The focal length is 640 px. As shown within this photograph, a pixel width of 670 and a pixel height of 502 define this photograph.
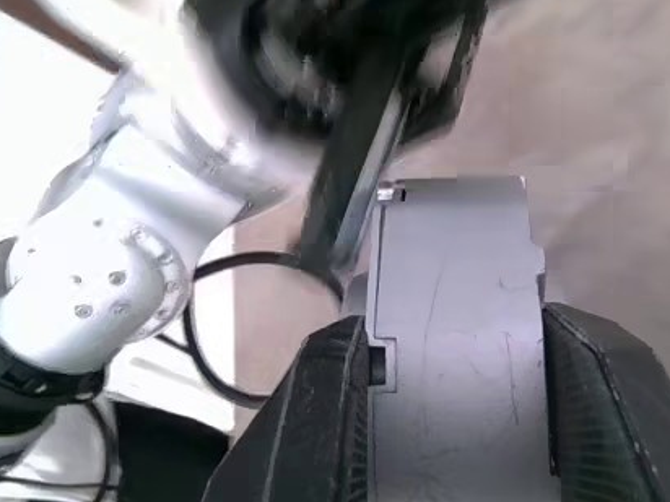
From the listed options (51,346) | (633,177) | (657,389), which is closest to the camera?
(657,389)

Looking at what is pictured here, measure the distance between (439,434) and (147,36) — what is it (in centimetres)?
9.5

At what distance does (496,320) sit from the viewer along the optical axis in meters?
0.089

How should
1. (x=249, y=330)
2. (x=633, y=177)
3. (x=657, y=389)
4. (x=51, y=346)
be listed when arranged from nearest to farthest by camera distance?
(x=657, y=389)
(x=633, y=177)
(x=51, y=346)
(x=249, y=330)

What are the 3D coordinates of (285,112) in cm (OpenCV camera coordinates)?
(-0.9, -2.7, 12.7)

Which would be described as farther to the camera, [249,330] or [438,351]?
[249,330]

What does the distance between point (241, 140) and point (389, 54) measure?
38 millimetres

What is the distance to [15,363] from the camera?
22.8cm

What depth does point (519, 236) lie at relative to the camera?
0.320 feet

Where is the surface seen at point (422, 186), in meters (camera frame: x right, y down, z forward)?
(0.015, -0.011, 0.111)

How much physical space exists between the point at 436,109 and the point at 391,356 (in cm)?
6.6

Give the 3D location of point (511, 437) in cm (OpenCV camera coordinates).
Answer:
(2.3, 2.5, 8.2)

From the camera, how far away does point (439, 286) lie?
0.094 metres

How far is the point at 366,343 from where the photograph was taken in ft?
0.297

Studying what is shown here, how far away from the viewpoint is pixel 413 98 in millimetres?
124

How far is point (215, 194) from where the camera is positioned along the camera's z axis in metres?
0.205

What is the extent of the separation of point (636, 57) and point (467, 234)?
14.0 cm

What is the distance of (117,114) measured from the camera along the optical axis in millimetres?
194

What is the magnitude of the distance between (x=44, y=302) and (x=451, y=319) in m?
0.170

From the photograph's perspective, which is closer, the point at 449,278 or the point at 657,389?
the point at 657,389

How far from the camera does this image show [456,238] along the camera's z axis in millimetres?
99
